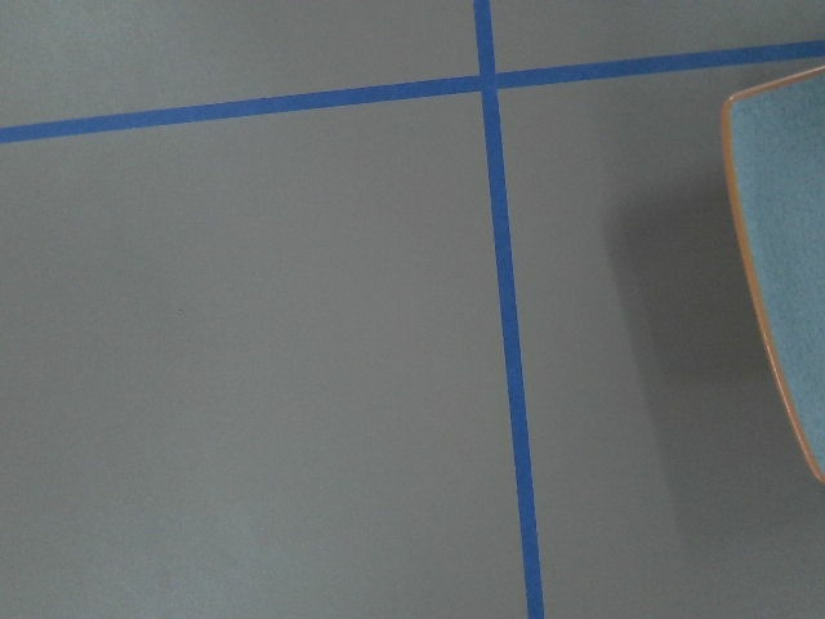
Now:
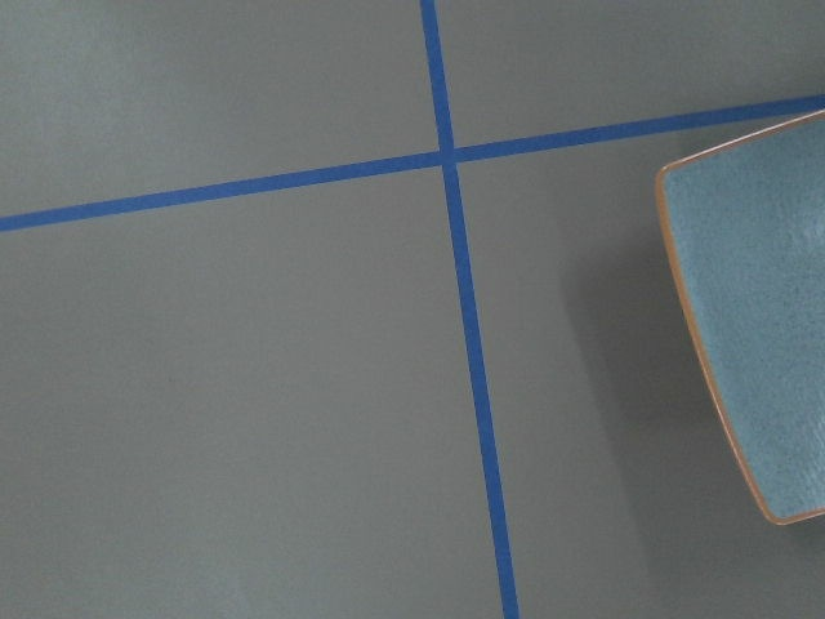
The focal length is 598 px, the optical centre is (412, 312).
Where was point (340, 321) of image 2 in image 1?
[365, 256]
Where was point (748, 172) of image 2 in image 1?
[820, 107]
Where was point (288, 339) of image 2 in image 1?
[308, 273]
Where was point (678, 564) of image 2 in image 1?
[707, 523]
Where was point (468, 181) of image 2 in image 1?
[509, 109]
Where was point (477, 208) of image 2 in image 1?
[517, 139]
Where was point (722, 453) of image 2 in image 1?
[761, 411]
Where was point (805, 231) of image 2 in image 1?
out of view
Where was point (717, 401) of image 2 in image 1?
[769, 353]
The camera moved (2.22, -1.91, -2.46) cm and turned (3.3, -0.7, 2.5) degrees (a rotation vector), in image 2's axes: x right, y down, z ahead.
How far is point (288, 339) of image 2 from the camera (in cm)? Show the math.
In image 1: (308, 273)
Lens distortion: small
Without the rotation = (308, 273) rotated by (-3.3, 0.7, -2.5) degrees = (315, 312)
Disparity in x = 315 - 288 = 27 px
Pixels from centre = 315 - 412 = -97 px
Depth = (focal length × move right - pixels from centre × move ahead) / disparity = (598 × 2.22 - (-97) × (-2.46)) / 27 = (1327.56 - 238.62) / 27 = 1088.94 / 27 = 40.3 cm
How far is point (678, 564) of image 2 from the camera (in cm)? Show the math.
In image 1: (707, 523)
Lens distortion: small
Without the rotation = (707, 523) rotated by (-3.3, 0.7, -2.5) degrees = (733, 550)
Disparity in x = 733 - 678 = 55 px
Pixels from centre = 733 - 412 = 321 px
Depth = (focal length × move right - pixels from centre × move ahead) / disparity = (598 × 2.22 - 321 × (-2.46)) / 55 = (1327.56 - (-789.66)) / 55 = 2117.22 / 55 = 38.5 cm
